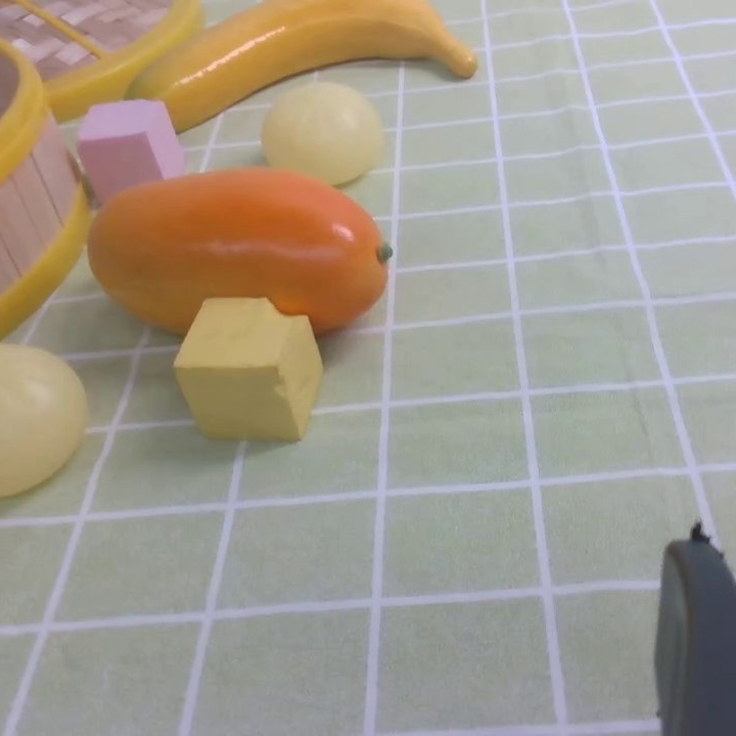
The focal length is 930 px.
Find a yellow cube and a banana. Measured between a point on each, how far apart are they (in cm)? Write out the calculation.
Yellow cube: at (250, 356), depth ~ 29.3 cm
Banana: at (291, 37), depth ~ 48.8 cm
Offset in the image plane ~ 17.4 cm
Depth offset = 48.8 - 29.3 = 19.5 cm
Distance = sqrt(offset in the image plane**2 + depth offset**2) = sqrt(17.4**2 + 19.5**2) = 26.1 cm
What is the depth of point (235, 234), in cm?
31.3
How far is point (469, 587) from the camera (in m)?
0.262
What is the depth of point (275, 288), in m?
0.315
